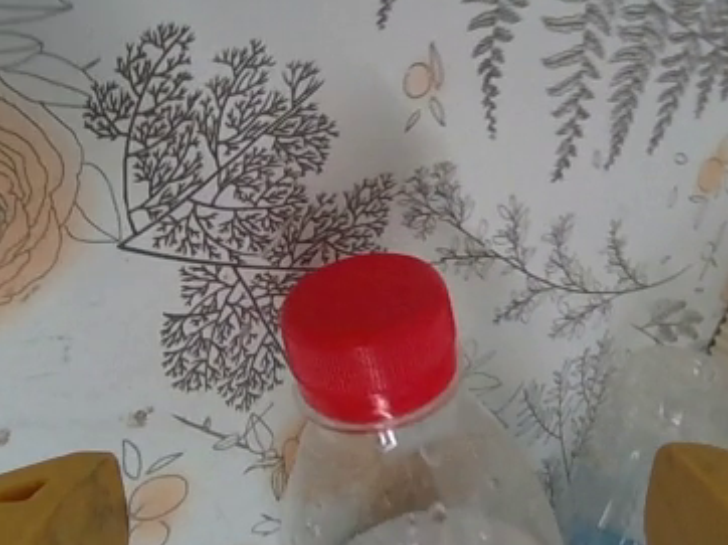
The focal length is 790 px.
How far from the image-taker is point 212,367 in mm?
164

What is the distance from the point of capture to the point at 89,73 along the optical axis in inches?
4.86

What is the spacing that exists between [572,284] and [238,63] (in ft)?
0.41

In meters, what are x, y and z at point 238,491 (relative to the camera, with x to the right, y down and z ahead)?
(-0.028, 0.049, 0.183)

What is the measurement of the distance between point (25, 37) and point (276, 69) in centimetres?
4.4

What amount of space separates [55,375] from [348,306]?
54 millimetres

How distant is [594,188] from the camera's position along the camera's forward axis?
0.693 feet

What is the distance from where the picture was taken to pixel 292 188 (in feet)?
0.51

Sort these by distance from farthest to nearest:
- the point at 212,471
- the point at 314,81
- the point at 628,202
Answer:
the point at 628,202
the point at 212,471
the point at 314,81

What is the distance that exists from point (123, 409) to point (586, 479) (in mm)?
173

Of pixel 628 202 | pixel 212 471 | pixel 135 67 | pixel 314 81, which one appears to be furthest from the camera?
pixel 628 202

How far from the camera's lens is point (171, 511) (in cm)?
17.4

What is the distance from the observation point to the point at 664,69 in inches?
8.15

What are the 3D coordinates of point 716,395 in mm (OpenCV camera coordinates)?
(125, 43, 283)

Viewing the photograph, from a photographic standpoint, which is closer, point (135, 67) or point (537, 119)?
point (135, 67)

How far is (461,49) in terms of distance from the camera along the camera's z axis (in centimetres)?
16.5

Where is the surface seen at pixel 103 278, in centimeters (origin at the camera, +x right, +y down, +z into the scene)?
(-4.6, 0.1, 14.1)

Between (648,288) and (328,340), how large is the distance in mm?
145

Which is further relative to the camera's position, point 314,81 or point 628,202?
point 628,202

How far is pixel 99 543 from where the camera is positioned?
9.1 centimetres

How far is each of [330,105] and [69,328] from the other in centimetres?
6.3

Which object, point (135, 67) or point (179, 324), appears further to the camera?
point (179, 324)

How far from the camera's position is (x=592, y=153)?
20.4 centimetres
